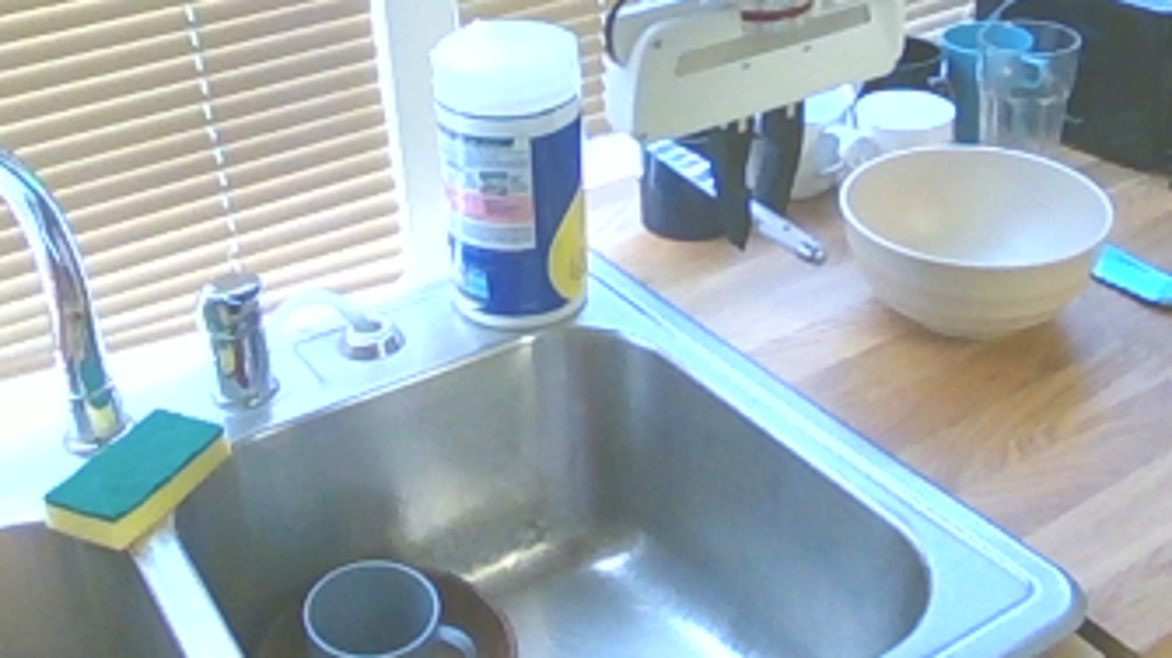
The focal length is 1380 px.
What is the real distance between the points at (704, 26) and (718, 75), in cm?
3.5
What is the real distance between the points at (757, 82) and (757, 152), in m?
0.053
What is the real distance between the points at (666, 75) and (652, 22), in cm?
3.2
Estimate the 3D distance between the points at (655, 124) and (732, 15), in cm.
7.6
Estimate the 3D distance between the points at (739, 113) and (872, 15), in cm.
10.5
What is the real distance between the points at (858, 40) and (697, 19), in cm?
12.3
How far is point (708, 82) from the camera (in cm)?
80.3
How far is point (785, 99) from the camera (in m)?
0.838
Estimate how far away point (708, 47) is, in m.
0.796
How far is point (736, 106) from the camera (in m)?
0.820
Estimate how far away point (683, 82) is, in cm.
79.5
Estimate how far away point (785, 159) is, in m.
0.865
